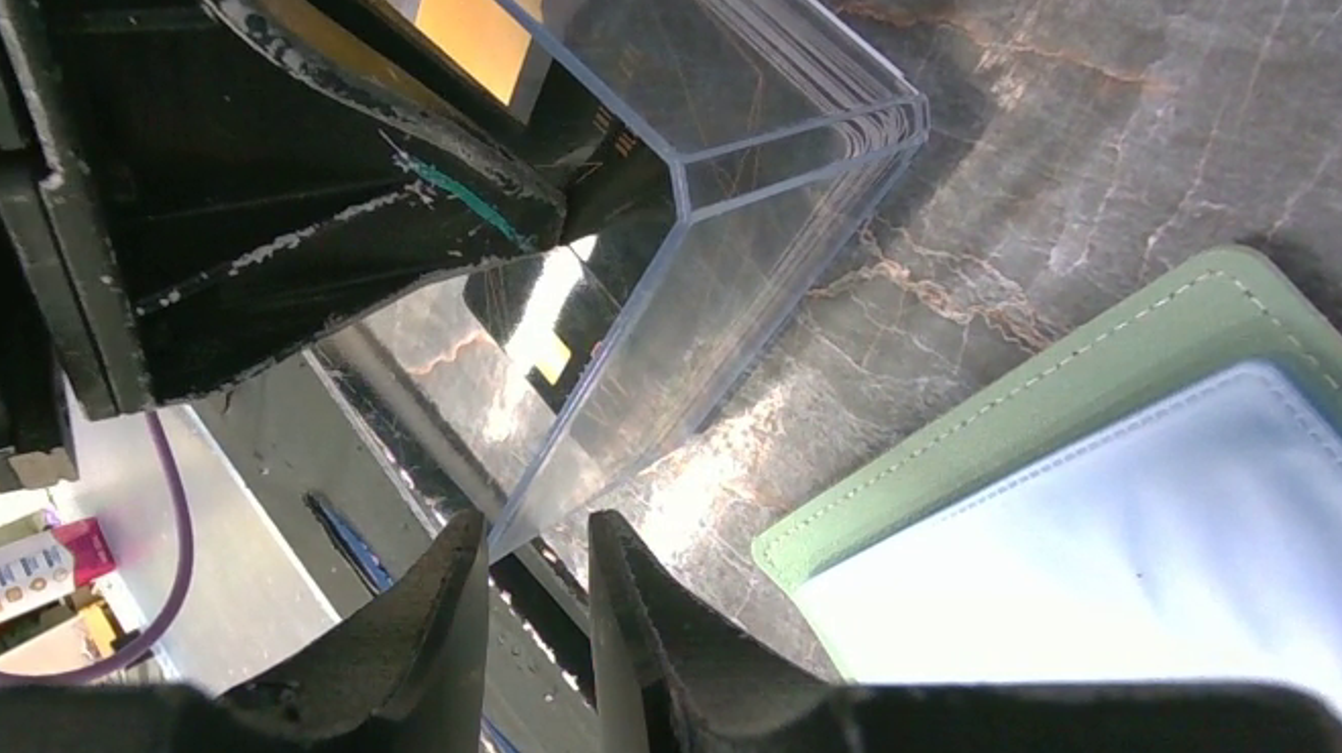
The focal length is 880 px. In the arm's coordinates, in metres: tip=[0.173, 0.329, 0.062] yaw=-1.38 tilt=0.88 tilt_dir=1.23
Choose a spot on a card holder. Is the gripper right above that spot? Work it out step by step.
Card holder: pixel (1155, 526)
Where the gripper would land: (737, 420)
Error right in the picture ≈ 0.076 m
Error up in the picture ≈ 0.016 m (measured in the arm's xy plane; from this camera angle, the point appears below the landing spot)
Picture right, in the arm's axes = (cos(yaw), sin(yaw)) = (cos(-1.38), sin(-1.38)) = (0.190, -0.982)
Picture up, in the arm's axes = (-sin(yaw), cos(yaw)) = (0.982, 0.190)
Move = error right · picture right + error up · picture up = 0.076 · (0.190, -0.982) + 0.016 · (0.982, 0.190) = (0.030, -0.072) m
Target = tip + move = (0.173, 0.329) + (0.030, -0.072) = (0.203, 0.257) m
Length of the move = √(0.030² + (-0.072)²) = 0.078 m
Lined up (within 0.02 m)? 0.078 ≥ 0.02, so no
